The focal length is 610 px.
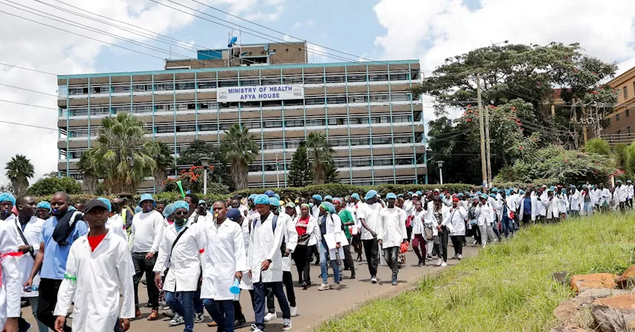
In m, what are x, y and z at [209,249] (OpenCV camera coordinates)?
(-1.29, 1.00, 7.57)

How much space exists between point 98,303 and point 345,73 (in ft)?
199

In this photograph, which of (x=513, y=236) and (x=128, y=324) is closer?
(x=128, y=324)

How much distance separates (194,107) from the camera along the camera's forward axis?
6450cm

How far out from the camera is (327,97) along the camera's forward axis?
209ft

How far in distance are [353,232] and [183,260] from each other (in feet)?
20.1

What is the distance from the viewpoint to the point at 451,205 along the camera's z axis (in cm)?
1589

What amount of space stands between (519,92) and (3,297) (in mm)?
46438

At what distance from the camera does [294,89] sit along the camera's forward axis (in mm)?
63492

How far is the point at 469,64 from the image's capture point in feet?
159

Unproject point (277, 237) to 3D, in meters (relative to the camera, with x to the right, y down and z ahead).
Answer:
(-0.50, 0.91, 7.92)

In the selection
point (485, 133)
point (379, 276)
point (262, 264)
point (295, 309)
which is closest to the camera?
point (262, 264)

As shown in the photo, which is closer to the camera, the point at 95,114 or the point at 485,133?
the point at 485,133

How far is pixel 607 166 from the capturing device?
36.6m

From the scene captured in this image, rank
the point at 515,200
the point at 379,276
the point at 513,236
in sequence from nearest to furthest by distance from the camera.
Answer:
the point at 379,276
the point at 513,236
the point at 515,200

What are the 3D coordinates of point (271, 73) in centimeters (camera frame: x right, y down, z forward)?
(-476, -976, 6476)

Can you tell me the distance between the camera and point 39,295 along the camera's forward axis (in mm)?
7116

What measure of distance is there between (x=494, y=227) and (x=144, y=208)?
1319cm

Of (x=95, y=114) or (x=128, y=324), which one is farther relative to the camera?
(x=95, y=114)

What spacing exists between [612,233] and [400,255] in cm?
503

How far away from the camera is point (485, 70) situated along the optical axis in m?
47.3

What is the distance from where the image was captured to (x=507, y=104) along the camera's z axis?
43.6m

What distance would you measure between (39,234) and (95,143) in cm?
5558
